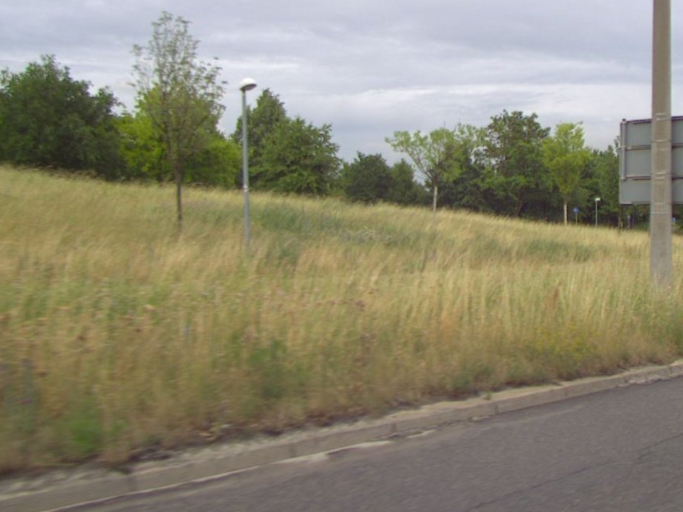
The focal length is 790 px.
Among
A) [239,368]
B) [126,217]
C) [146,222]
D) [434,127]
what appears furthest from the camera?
[434,127]

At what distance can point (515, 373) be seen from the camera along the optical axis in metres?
7.81

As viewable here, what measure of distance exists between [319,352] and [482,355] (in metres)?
1.66

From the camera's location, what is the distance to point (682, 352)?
10012 mm

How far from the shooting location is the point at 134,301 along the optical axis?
8351 millimetres

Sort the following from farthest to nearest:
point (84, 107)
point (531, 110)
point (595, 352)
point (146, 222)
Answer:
point (531, 110)
point (84, 107)
point (146, 222)
point (595, 352)

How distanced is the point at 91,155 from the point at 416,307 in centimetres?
4809

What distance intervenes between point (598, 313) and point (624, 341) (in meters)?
1.34

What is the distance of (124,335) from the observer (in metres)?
7.51

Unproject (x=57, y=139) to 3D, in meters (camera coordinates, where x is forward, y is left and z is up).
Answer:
(53.96, 18.71, 7.41)

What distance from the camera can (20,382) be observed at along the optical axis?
18.0ft

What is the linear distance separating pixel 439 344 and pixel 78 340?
3.57 metres

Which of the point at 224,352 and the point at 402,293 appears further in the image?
the point at 402,293

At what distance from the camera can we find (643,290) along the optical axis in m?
12.2

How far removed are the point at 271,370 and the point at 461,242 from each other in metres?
18.7

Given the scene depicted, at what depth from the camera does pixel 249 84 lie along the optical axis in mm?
16968

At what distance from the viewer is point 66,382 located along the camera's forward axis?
613 cm

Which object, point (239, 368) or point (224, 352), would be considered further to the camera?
point (224, 352)

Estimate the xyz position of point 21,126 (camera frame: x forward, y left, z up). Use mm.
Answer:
(54142, 21050, 8242)

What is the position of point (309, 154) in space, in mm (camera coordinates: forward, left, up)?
(51267, 2022, 6293)

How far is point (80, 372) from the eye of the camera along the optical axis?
6.45 m

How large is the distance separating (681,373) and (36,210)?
15593 millimetres

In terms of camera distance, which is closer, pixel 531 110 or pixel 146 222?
pixel 146 222
